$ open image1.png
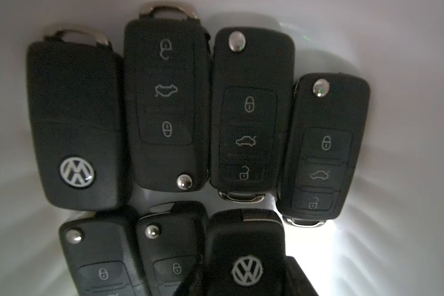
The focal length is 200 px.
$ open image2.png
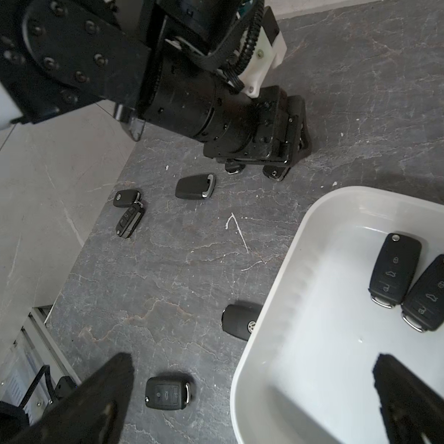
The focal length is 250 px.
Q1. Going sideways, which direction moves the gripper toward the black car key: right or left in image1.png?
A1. Left

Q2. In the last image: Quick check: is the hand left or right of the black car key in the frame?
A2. Left

